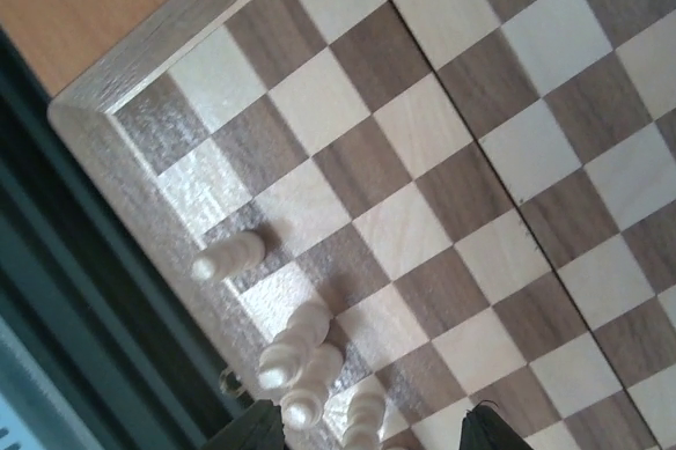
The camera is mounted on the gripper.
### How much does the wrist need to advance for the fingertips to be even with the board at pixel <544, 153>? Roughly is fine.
I'd say 0.11 m.

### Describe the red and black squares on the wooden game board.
The squares are actually light tan and brown, not red and black.

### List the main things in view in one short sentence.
A wooden chessboard with a few pale chess pieces, a dark ridged surface beside it, an orange-brown surface in the corner and black gripper fingers are in view.

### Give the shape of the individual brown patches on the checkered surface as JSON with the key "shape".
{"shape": "square"}

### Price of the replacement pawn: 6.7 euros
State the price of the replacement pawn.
6.7 euros

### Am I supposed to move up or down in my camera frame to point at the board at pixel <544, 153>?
I'd say up.

